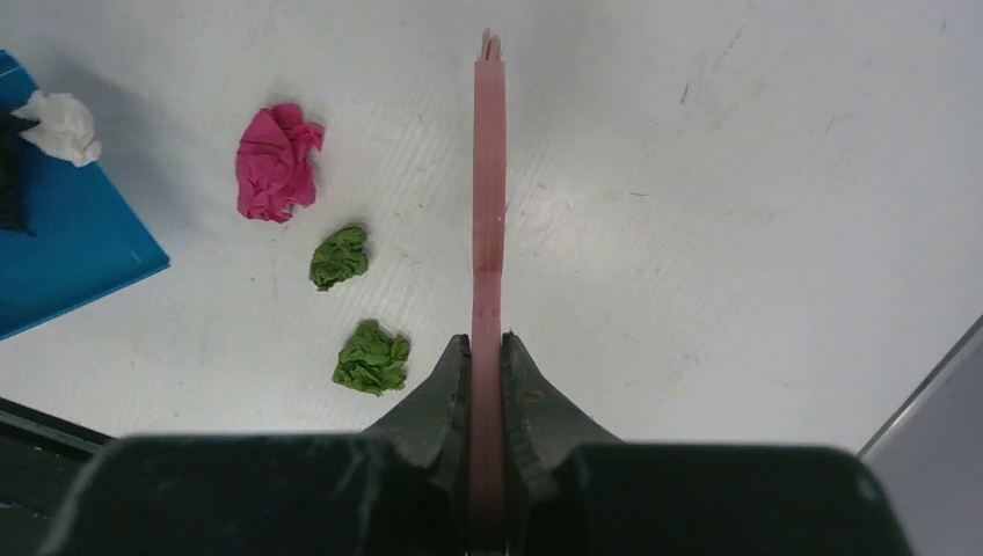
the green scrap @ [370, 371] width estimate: 45mm
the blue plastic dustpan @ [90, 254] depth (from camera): 272mm
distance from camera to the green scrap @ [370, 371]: 358mm
